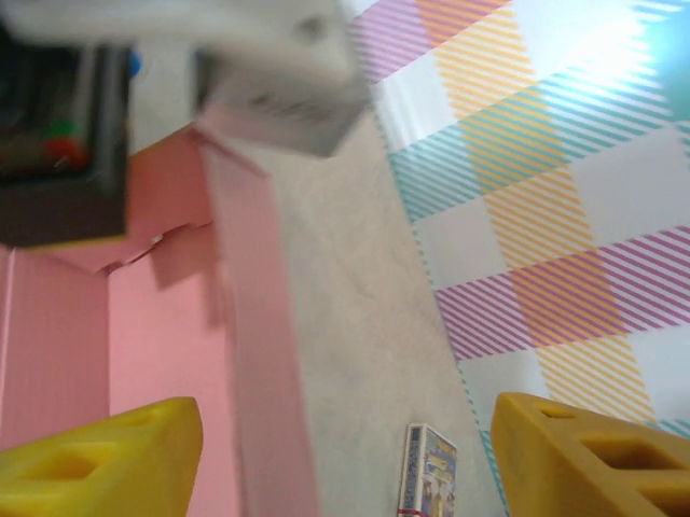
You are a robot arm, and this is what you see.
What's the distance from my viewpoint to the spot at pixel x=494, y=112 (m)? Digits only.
0.445
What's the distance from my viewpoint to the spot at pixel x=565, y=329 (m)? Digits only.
0.435
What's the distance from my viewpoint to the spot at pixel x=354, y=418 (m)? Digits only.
0.324
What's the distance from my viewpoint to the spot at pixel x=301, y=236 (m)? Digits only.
0.335
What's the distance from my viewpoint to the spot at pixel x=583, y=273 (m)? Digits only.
0.420
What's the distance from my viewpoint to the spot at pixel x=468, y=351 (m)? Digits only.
0.495
